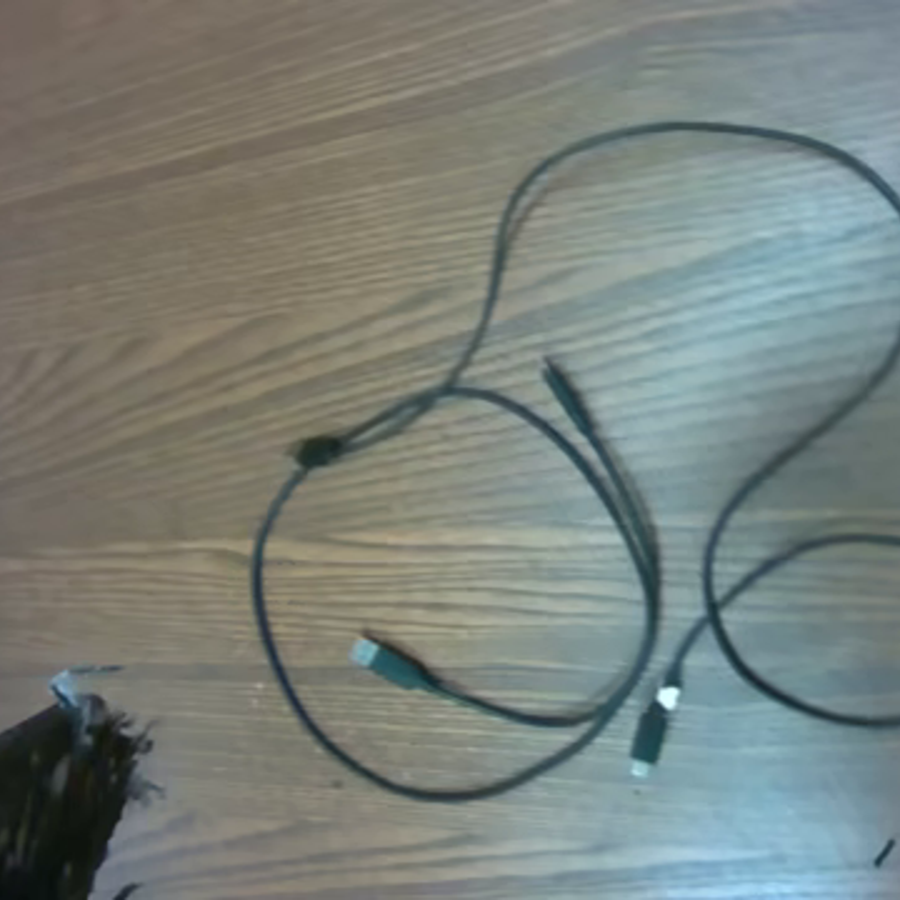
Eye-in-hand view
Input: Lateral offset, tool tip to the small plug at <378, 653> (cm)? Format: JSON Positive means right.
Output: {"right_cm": -8.6}
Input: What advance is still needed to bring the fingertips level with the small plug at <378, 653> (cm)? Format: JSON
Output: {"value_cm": 26.6}
